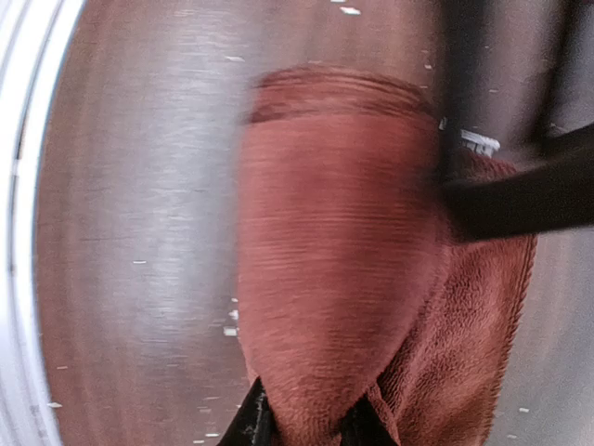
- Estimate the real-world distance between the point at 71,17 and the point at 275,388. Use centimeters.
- Approximately 17.5 cm.
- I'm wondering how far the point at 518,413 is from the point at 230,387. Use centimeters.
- Approximately 16.6 cm.
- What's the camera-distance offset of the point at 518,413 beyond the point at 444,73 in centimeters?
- Approximately 2.1 cm.
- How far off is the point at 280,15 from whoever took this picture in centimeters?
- Approximately 10.6 cm.
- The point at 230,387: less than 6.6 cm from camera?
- Nope.
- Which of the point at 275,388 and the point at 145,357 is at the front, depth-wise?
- The point at 275,388.
